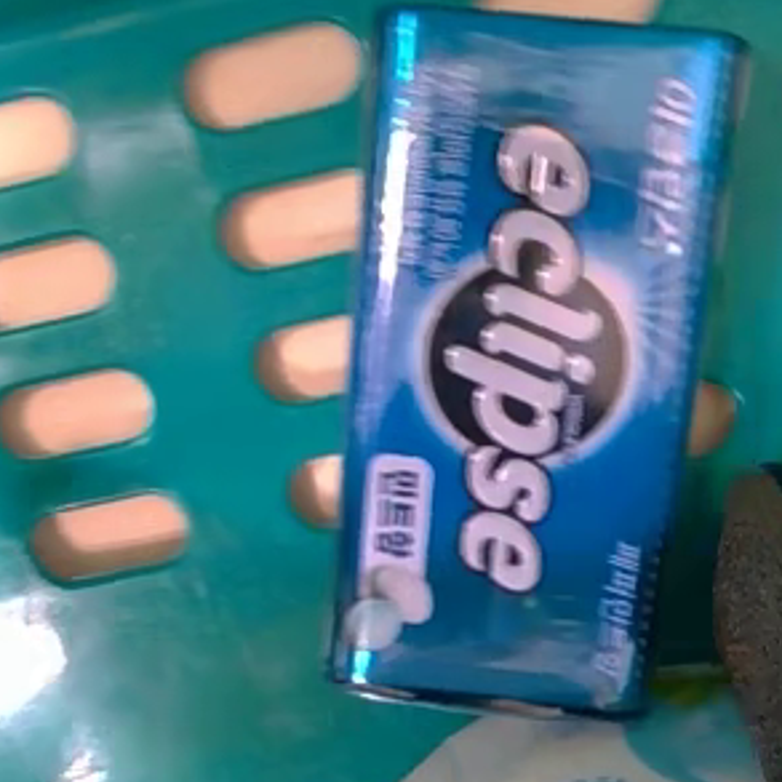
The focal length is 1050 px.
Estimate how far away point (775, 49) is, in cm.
12.5
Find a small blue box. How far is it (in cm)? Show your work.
Position in the image: (548, 148)
Edge pixels: (502, 707), (563, 21)
Size in pixels = √((563 - 502)² + (707 - 21)²) = 689 px
Real size ≈ 7.8 cm
Distance = focal length · real size / size in pixels = 1050 · 7.8 / 689 = 11.9 cm
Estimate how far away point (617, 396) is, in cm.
11.5
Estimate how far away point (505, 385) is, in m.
0.12
